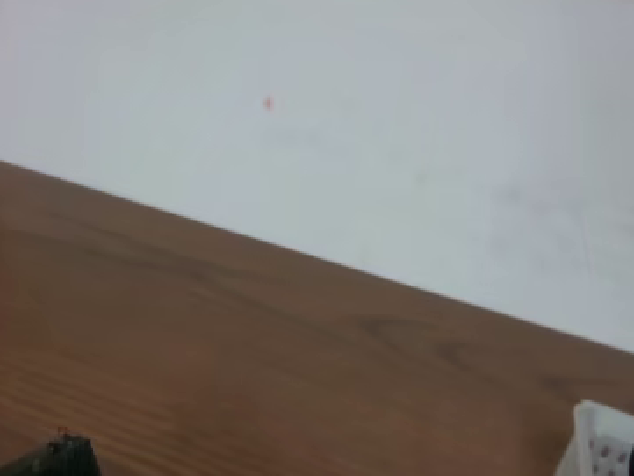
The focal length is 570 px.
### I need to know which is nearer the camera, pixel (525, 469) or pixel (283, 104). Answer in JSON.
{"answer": "pixel (525, 469)"}

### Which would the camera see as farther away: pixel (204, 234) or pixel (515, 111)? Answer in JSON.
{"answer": "pixel (204, 234)"}

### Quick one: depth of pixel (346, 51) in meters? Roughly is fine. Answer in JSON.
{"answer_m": 0.58}

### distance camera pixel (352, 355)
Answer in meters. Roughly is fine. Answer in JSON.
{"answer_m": 0.54}

